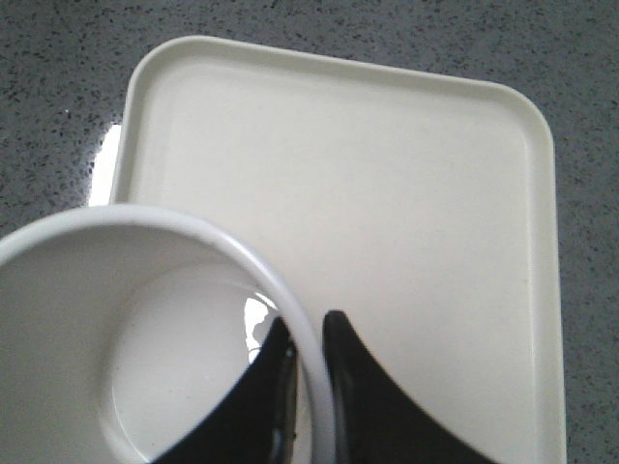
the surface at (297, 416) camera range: 2.9 in.
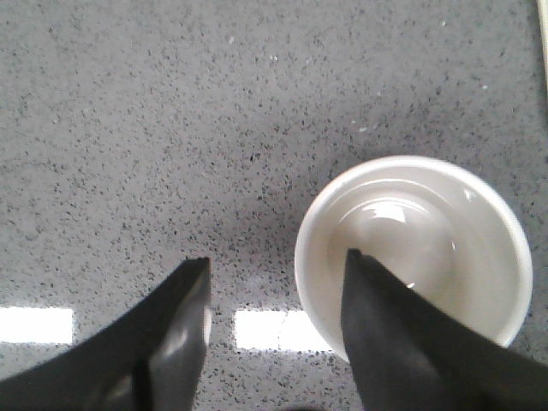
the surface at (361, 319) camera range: 4.1 in.
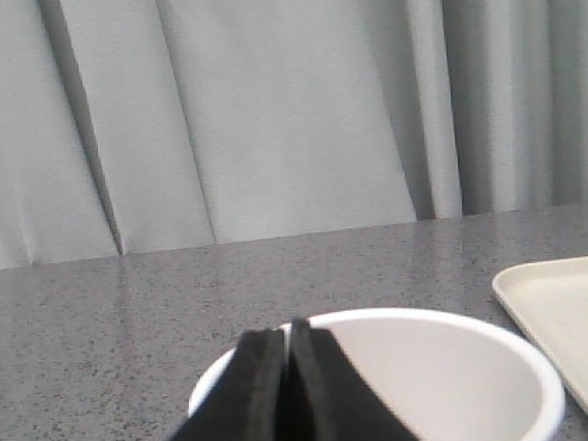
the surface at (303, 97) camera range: 24.1 in.
